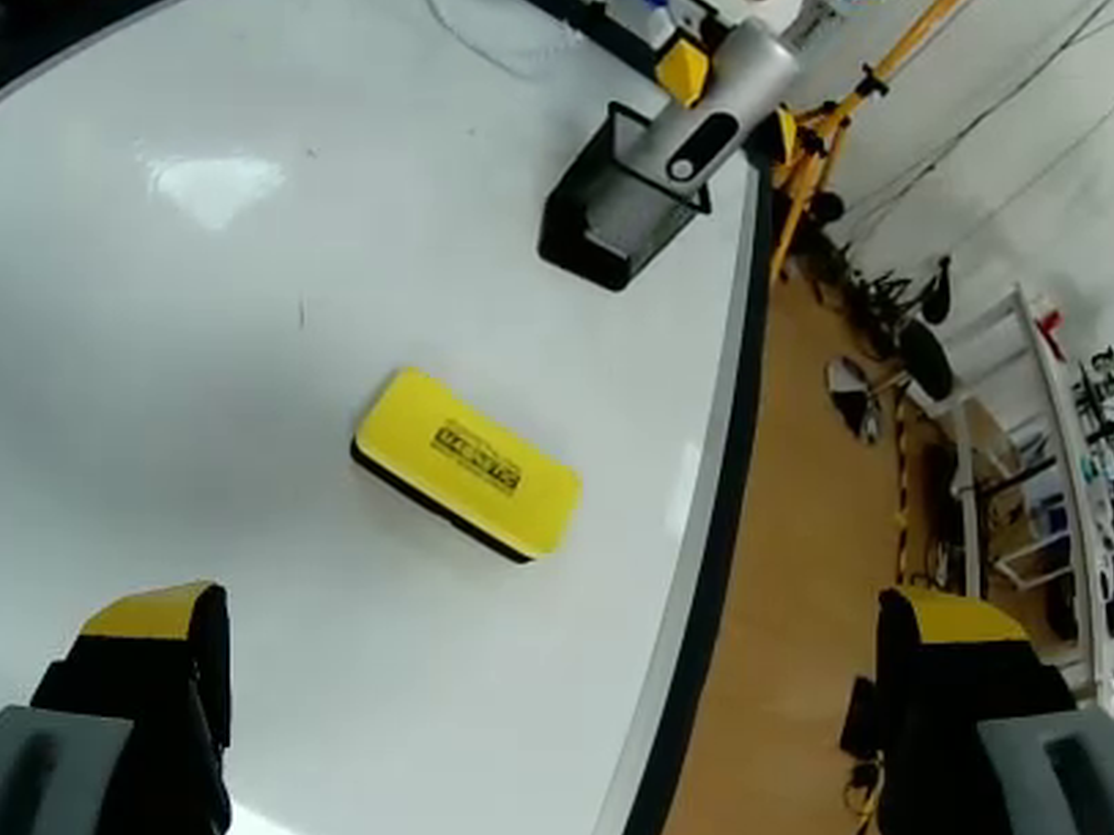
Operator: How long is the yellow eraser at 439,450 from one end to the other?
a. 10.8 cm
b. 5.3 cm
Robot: a.
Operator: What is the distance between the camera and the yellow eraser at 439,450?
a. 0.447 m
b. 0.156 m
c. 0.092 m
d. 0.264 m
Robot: d.
